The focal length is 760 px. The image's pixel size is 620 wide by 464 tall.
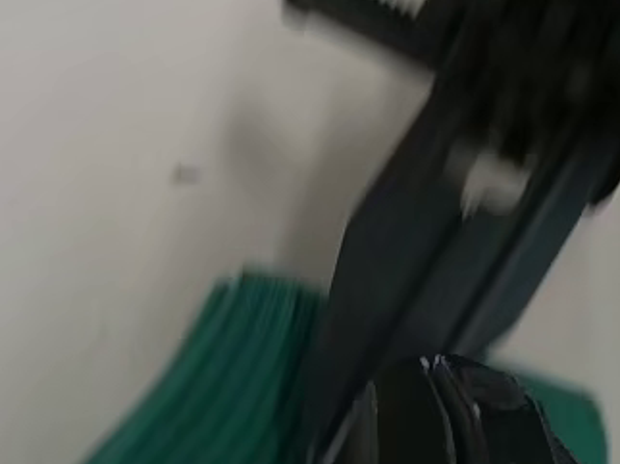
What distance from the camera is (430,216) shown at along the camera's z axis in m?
0.125

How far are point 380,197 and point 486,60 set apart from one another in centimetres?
2.9

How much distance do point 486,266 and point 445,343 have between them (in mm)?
14

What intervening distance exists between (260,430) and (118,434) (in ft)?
0.095

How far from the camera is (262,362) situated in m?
0.162

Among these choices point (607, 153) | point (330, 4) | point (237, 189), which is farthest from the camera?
point (237, 189)

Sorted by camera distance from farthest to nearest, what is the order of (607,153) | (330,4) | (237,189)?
1. (237,189)
2. (330,4)
3. (607,153)

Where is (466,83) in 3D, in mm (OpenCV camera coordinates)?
(27, -26, 133)

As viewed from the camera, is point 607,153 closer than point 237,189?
Yes

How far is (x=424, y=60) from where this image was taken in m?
0.145

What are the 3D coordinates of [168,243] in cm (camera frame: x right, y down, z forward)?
(-3.5, 0.3, 19.1)

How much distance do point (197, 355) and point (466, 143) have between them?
0.075m

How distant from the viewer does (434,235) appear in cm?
12.3

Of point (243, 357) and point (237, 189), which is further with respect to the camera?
point (237, 189)

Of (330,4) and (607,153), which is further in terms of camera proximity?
(330,4)

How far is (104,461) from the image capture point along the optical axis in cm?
14.8

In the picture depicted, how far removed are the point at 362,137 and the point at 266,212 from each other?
0.042 metres

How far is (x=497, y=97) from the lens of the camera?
13.1 centimetres

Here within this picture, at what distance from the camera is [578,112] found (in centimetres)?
12.3

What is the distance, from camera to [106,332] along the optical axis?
17.2cm

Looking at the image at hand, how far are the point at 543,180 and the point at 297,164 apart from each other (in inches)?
4.03

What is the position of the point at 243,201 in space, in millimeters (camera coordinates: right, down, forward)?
(-17, -8, 204)

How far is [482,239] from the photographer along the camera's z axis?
120mm
